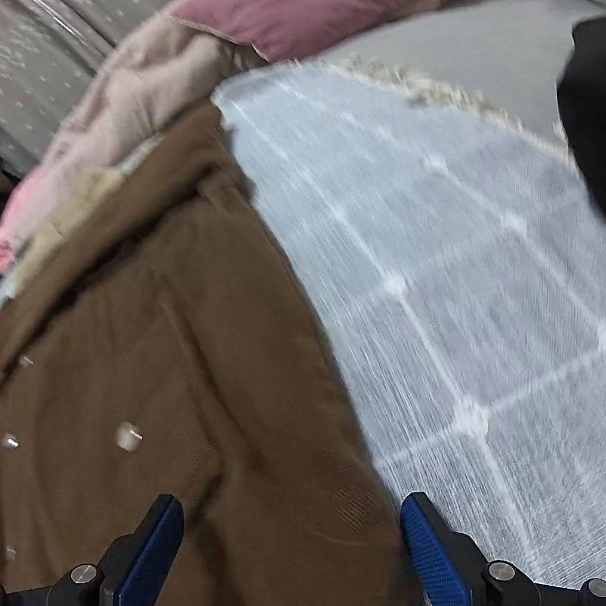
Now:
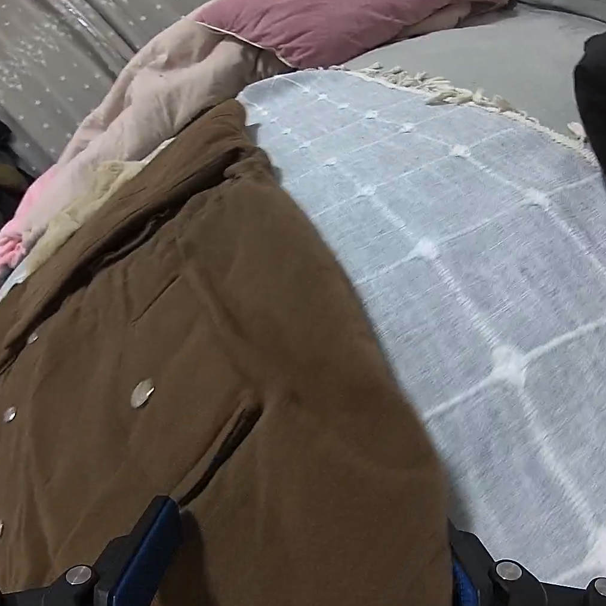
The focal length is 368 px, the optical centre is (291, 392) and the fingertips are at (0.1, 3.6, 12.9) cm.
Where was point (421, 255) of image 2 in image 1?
[391, 293]
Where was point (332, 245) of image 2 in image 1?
[301, 278]
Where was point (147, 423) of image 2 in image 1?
[132, 463]
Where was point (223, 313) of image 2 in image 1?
[197, 354]
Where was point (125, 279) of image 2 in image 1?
[109, 308]
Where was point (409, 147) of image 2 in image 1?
[385, 158]
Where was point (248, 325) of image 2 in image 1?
[218, 370]
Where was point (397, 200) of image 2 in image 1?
[369, 224]
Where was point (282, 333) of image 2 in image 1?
[250, 382]
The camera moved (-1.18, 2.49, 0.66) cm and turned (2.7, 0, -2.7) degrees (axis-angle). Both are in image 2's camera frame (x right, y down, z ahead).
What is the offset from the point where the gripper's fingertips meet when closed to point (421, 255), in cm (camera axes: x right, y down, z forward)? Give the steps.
Match in image 1: (391, 293)
Lens distortion: too large to triangulate
Estimated depth ≈ 14.1 cm
Right of the camera ≈ 5.5 cm
Down from the camera ≈ -5.8 cm
Offset = (right, down, depth) - fingertips = (5.5, -5.8, 14.1) - (0.1, 3.6, 12.9) = (5.4, -9.4, 1.2) cm
If I closed now, would that point be between the fingertips? no
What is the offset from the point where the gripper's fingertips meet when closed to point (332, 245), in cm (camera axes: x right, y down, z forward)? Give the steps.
Match in image 1: (301, 278)
Lens distortion: too large to triangulate
Estimated depth ≈ 17.4 cm
Right of the camera ≈ 2.1 cm
Down from the camera ≈ -7.4 cm
Offset = (right, down, depth) - fingertips = (2.1, -7.4, 17.4) - (0.1, 3.6, 12.9) = (2.0, -11.0, 4.5) cm
If I closed now, would that point be between the fingertips? no
